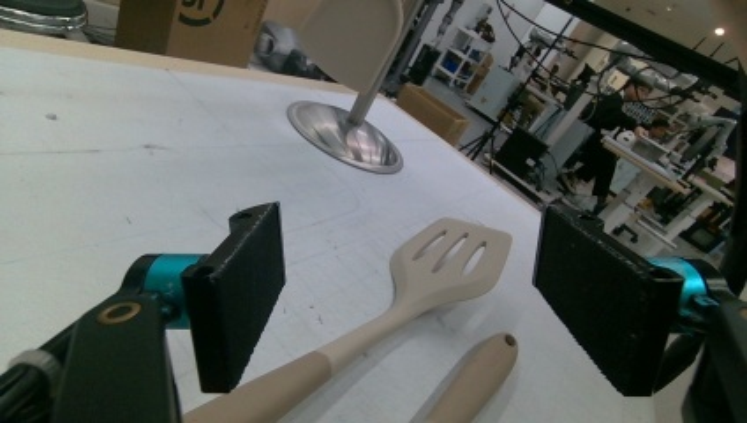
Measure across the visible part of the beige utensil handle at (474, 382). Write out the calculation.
True size ≈ 2.1 cm
Opposite edges: (459, 373), (492, 393)
Apparent size = √((492 − 459)² + (393 − 373)²) = 39 px
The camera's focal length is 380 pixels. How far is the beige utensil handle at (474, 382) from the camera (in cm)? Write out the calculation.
Depth = focal length × true size / apparent size = 380 × 2.1 / 39 = 20.5 cm
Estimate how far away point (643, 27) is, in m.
0.90
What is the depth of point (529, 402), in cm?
24.2
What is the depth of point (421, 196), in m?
0.42
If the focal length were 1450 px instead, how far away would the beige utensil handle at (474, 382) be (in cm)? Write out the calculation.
Depth = focal length × true size / apparent size = 1450 × 2.1 / 39 = 78.1 cm
